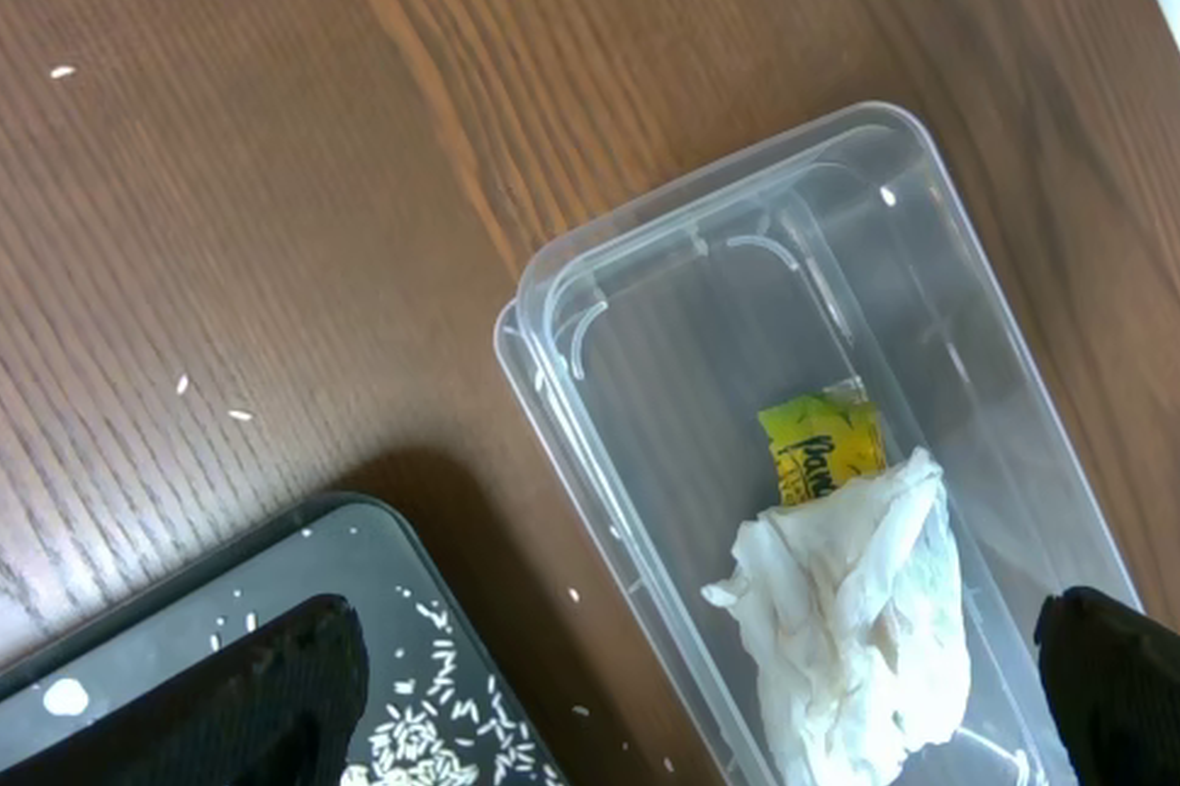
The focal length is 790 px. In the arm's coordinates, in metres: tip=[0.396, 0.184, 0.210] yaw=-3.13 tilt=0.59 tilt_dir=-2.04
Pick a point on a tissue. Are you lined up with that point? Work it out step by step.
Tissue: pixel (840, 594)
Where the gripper would land: (519, 472)
Error right in the image ≈ 0.115 m
Error up in the image ≈ -0.044 m
Image right, in the arm's axes = (cos(yaw), sin(yaw)) = (cos(-3.13), sin(-3.13)) = (-1.000, -0.012)
Image up, in the arm's axes = (-sin(yaw), cos(yaw)) = (0.012, -1.000)
Move = error right · image right + error up · image up = 0.115 · (-1.000, -0.012) + (-0.044) · (0.012, -1.000) = (-0.116, 0.043) m
New position = tip + move = (0.396, 0.184) + (-0.116, 0.043) = (0.280, 0.227) m
Length of the move = √((-0.116)² + 0.043²) = 0.124 m
Lined up (within 0.02 m)? 0.124 ≥ 0.02, so no
